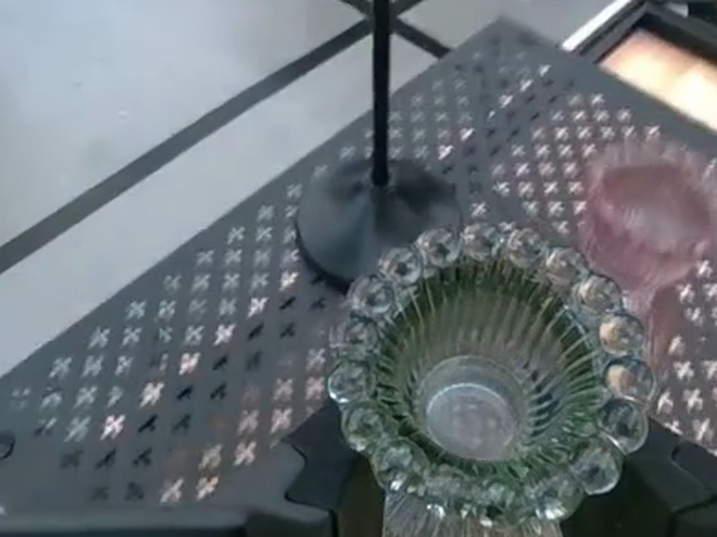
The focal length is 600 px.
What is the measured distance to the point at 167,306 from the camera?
0.764 feet

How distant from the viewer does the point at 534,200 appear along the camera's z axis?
0.839ft

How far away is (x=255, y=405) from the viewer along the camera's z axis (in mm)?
208

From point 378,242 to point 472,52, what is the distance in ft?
0.476

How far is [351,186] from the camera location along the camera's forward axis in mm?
234

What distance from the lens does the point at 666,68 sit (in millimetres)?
510

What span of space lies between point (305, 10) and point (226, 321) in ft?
6.423

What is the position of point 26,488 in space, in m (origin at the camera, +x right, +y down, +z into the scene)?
(-0.105, 0.070, 0.194)

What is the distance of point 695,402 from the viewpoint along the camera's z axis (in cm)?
20.1

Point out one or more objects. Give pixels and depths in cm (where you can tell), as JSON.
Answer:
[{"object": "black slender candlestick", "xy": [378, 143], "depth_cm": 20.8}, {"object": "green glass holder", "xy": [486, 385]}]

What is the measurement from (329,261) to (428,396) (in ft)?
0.489

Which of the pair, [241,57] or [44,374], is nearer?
[44,374]

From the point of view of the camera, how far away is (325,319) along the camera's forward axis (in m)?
0.227

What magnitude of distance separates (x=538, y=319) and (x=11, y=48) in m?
2.140

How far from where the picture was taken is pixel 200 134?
167.1 cm

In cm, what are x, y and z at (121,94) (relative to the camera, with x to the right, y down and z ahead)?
(-66.1, -48.9, 175.9)

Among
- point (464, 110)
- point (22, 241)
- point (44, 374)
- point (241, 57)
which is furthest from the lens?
point (241, 57)

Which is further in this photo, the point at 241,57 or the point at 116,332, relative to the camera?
the point at 241,57
